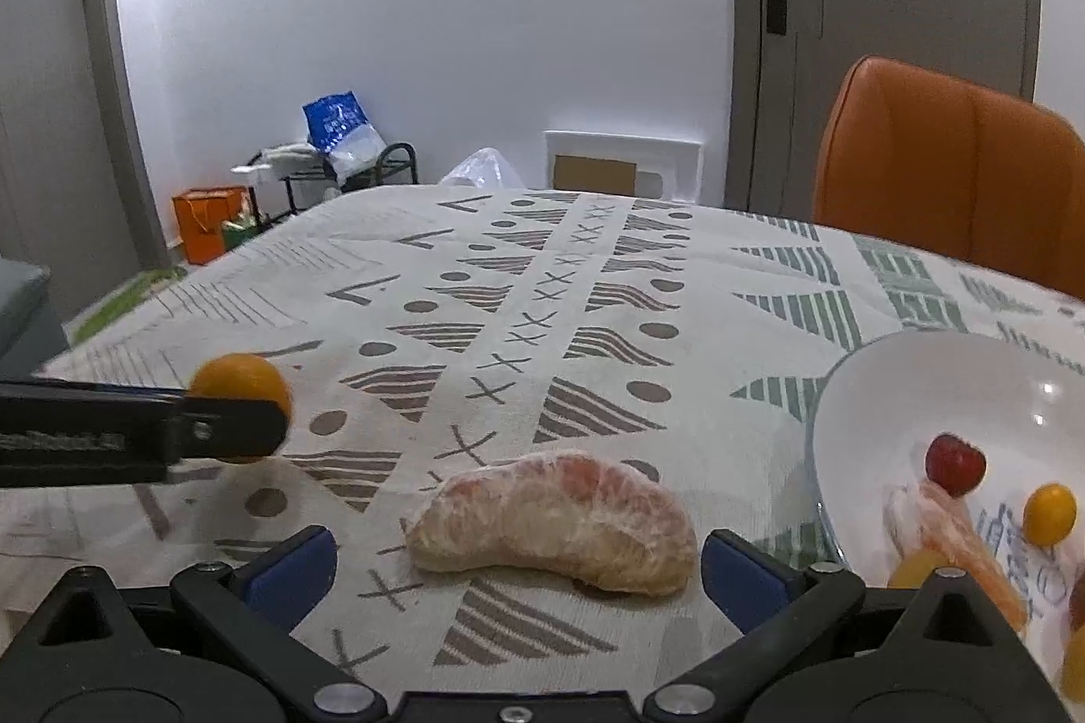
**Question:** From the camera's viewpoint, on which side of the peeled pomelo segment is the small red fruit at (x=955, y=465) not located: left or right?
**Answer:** Left

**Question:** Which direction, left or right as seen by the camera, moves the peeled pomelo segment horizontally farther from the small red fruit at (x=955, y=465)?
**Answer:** Left

